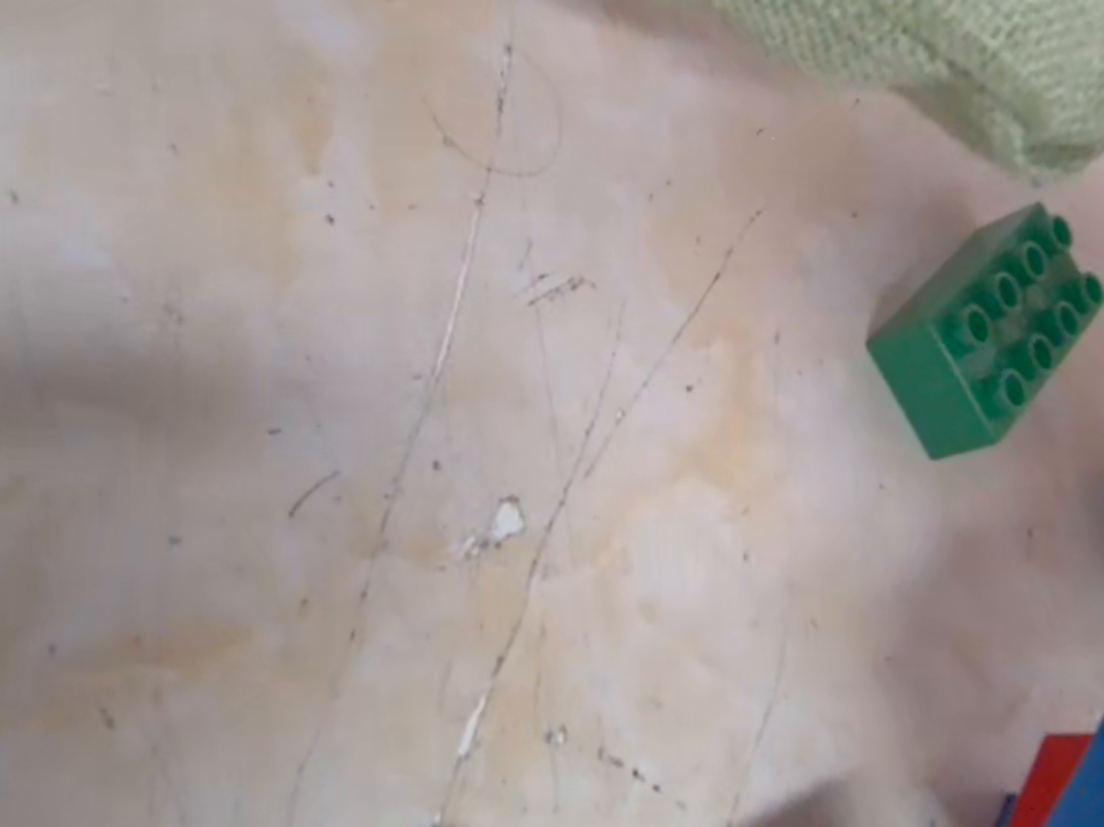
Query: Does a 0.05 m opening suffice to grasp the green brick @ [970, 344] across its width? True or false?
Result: True.
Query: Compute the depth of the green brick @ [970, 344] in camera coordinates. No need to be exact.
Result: Approximately 10 in.
